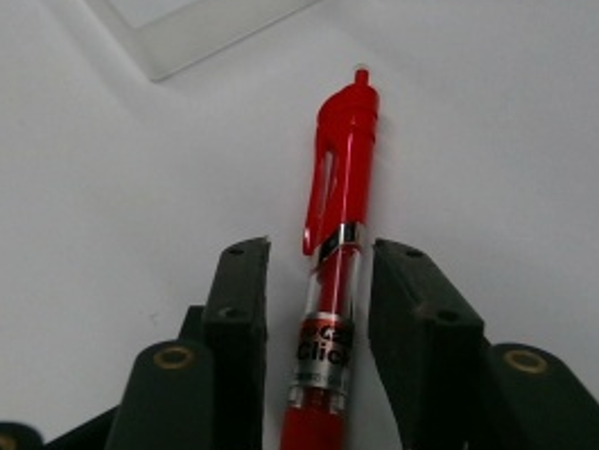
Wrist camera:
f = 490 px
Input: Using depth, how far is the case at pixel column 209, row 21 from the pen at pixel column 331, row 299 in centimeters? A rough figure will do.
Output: approx. 12 cm
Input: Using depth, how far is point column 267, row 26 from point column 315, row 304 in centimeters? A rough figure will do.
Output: approx. 11 cm
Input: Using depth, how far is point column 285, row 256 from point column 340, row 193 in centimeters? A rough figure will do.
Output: approx. 2 cm
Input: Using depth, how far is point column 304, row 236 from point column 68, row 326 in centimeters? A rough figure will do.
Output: approx. 6 cm
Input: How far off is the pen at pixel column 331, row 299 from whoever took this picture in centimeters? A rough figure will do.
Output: approx. 9 cm
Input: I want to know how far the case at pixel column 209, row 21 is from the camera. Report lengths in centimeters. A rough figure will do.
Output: approx. 17 cm
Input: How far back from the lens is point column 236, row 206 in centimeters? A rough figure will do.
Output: approx. 13 cm
